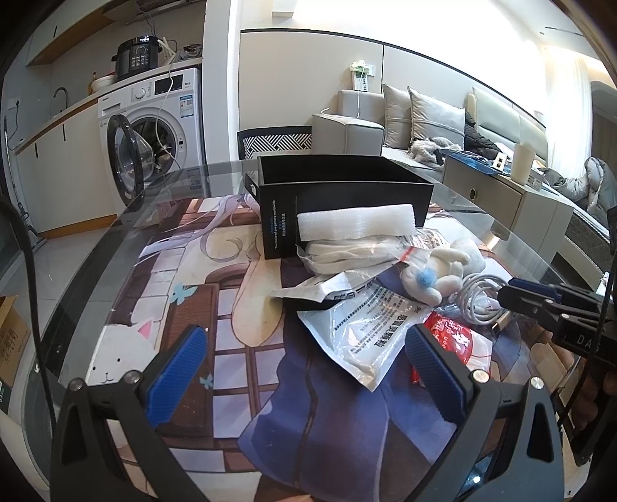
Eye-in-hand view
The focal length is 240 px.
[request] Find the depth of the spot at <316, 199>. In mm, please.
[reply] I'd say 200 mm.
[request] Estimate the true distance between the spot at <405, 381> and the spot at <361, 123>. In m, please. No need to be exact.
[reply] Roughly 1.06 m.
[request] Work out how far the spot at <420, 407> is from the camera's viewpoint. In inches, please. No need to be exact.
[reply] 4 in from the camera.
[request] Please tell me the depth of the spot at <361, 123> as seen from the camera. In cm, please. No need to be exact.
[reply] Around 92 cm.
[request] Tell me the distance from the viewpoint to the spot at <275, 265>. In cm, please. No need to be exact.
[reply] Close to 22 cm.
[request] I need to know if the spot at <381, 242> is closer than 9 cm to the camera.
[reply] no
